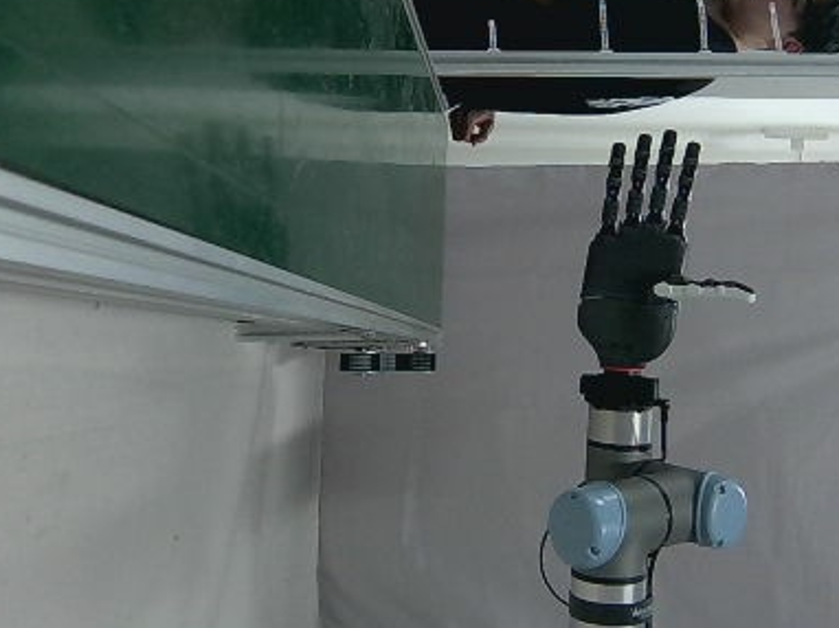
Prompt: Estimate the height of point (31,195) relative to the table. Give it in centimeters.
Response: 0.0

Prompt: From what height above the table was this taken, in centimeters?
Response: 11.1

